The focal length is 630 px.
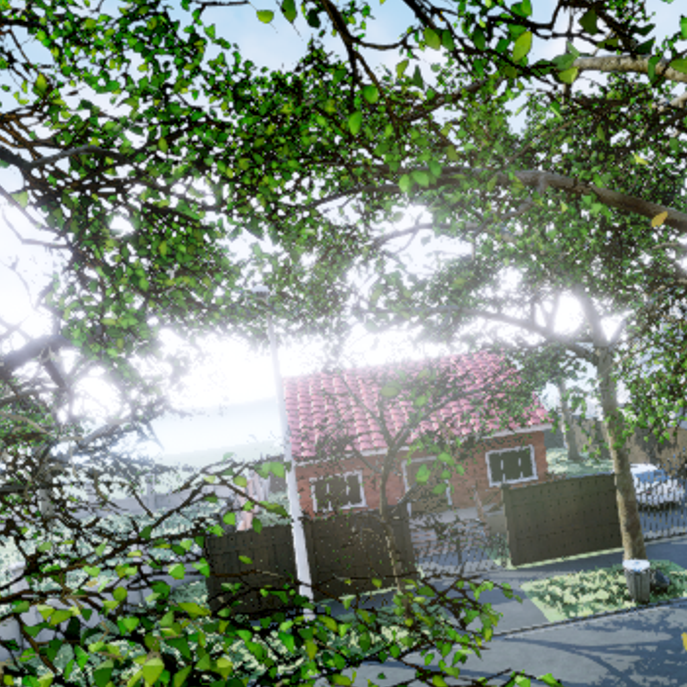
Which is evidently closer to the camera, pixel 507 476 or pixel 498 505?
pixel 498 505

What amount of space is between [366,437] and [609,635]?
40.5 ft

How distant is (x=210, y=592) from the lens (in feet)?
59.8

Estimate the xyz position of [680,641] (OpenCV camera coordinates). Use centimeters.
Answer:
(728, 643, 1261)

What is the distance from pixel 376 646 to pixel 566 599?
5100 mm

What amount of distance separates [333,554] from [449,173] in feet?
44.6

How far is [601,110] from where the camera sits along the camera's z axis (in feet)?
31.9

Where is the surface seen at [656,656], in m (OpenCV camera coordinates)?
(6.50, 6.49, 12.12)

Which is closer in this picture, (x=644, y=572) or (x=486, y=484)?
(x=644, y=572)

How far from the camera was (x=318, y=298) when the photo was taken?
1547cm

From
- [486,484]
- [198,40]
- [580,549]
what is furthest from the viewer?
[486,484]

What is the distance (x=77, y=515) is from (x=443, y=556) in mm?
29266

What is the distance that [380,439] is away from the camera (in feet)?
79.2

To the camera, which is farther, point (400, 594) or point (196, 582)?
point (196, 582)

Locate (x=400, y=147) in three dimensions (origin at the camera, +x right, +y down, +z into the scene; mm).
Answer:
(374, -1206, 3959)

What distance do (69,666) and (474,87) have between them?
12252 mm

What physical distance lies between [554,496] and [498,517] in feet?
12.9

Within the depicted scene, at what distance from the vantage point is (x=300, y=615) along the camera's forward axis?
4195 mm

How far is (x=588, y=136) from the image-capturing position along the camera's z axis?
31.5ft

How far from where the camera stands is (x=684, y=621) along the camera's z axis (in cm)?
1350

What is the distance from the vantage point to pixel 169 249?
6.23m

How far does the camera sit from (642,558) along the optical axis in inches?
634

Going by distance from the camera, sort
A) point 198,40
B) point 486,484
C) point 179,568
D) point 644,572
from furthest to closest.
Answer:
point 486,484 → point 644,572 → point 198,40 → point 179,568
